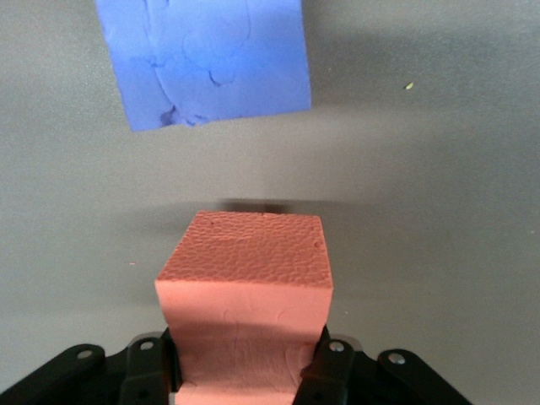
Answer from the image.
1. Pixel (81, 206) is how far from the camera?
187 millimeters
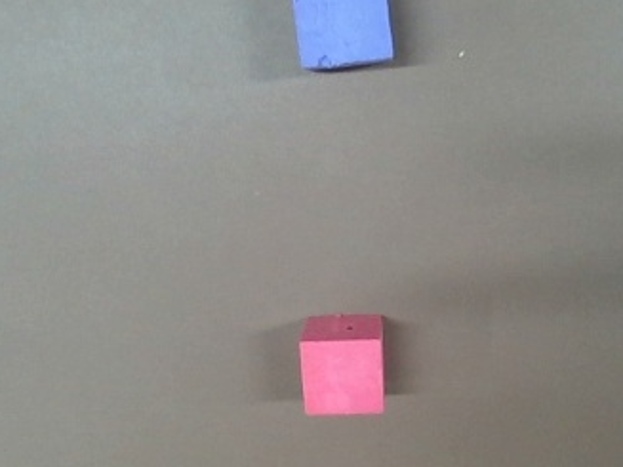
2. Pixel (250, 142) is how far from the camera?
573 millimeters
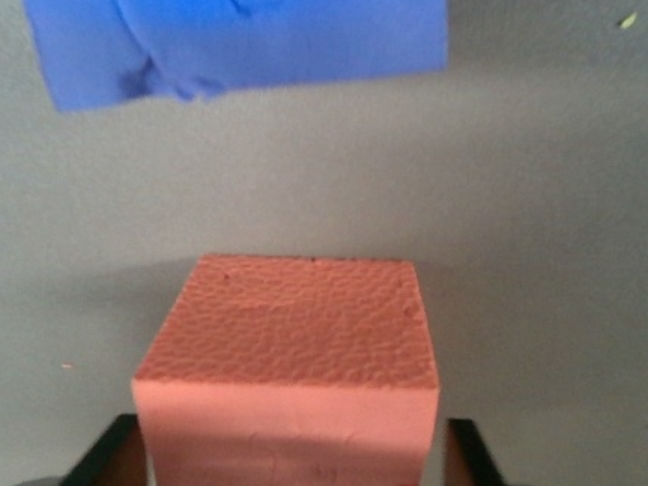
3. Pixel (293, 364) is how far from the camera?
116 millimeters
